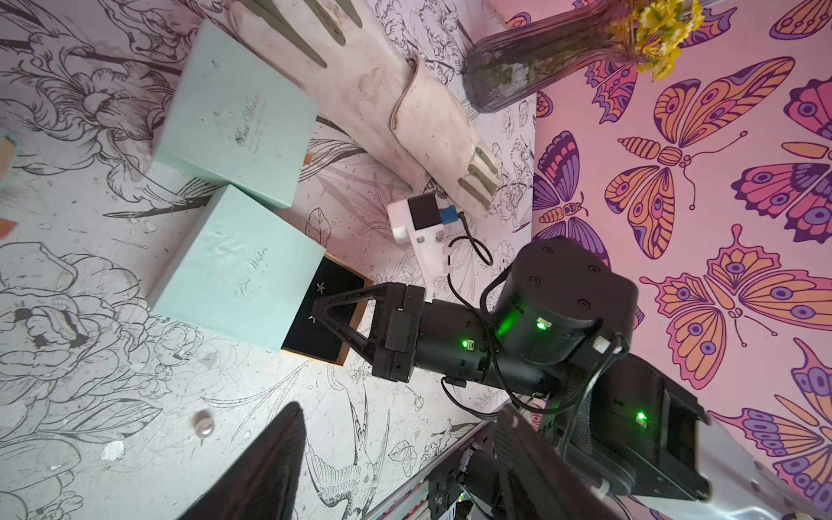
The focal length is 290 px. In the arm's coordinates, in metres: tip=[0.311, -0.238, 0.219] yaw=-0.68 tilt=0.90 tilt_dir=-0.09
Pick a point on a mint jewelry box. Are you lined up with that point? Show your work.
Mint jewelry box: pixel (238, 279)
Going straight down, the gripper lands at: (232, 326)
Error right in the picture ≈ 0.004 m
Error up in the picture ≈ 0.032 m
Picture right, in the arm's axes = (cos(yaw), sin(yaw)) = (cos(-0.68), sin(-0.68)) = (0.778, -0.629)
Picture up, in the arm's axes = (-sin(yaw), cos(yaw)) = (0.629, 0.778)
Move = error right · picture right + error up · picture up = 0.004 · (0.778, -0.629) + 0.032 · (0.629, 0.778) = (0.023, 0.022) m
Goal = tip + move = (0.311, -0.238) + (0.023, 0.022) = (0.334, -0.216) m
Length of the move = √(0.023² + 0.022²) = 0.032 m
Lined up (within 0.02 m)? 0.032 ≥ 0.02, so no
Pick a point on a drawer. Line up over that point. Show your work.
Drawer: pixel (345, 274)
Going straight down, the gripper lands at: (232, 326)
Error right in the picture ≈ 0.108 m
Error up in the picture ≈ 0.028 m
Picture right, in the arm's axes = (cos(yaw), sin(yaw)) = (cos(-0.68), sin(-0.68)) = (0.778, -0.629)
Picture up, in the arm's axes = (-sin(yaw), cos(yaw)) = (0.629, 0.778)
Move = error right · picture right + error up · picture up = 0.108 · (0.778, -0.629) + 0.028 · (0.629, 0.778) = (0.102, -0.046) m
Goal = tip + move = (0.311, -0.238) + (0.102, -0.046) = (0.413, -0.284) m
Length of the move = √(0.102² + (-0.046)²) = 0.112 m
Lined up before moving (within 0.02 m)? 0.112 ≥ 0.02, so no
